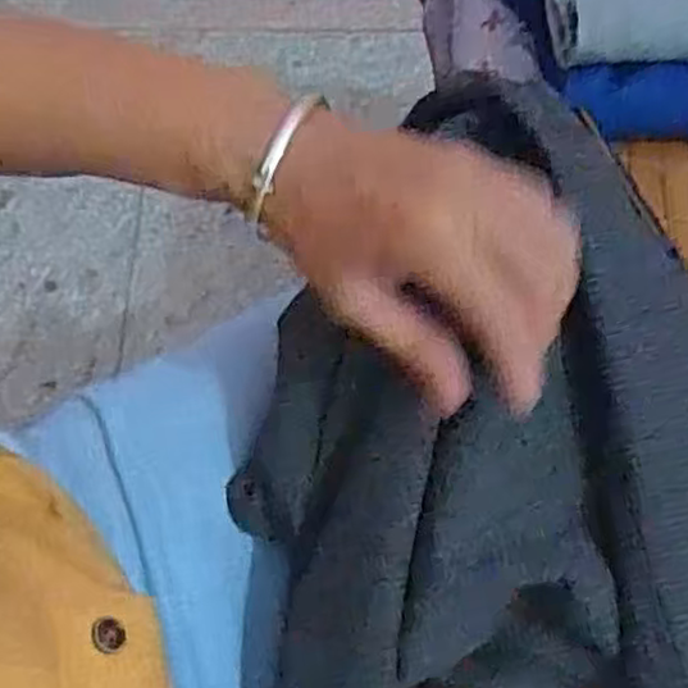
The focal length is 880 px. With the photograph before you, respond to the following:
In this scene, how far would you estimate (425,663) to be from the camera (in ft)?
1.137

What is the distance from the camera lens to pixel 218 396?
0.436 m

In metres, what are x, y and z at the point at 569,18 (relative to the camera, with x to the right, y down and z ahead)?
(0.136, -0.193, 0.540)

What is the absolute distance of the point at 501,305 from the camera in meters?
0.295

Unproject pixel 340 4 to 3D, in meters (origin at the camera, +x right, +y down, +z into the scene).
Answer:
(-0.002, -0.465, 1.268)

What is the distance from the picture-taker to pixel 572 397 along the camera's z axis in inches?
14.31

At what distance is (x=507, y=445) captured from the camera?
353mm

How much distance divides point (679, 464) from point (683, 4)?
31.7 cm

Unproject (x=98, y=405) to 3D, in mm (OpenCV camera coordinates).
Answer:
(-122, 32, 446)

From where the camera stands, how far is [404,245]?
0.294 meters

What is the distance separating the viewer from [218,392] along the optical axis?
43.6 centimetres

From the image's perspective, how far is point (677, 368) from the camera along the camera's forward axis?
1.249 feet

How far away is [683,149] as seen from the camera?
22.16 inches

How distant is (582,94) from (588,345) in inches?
9.61
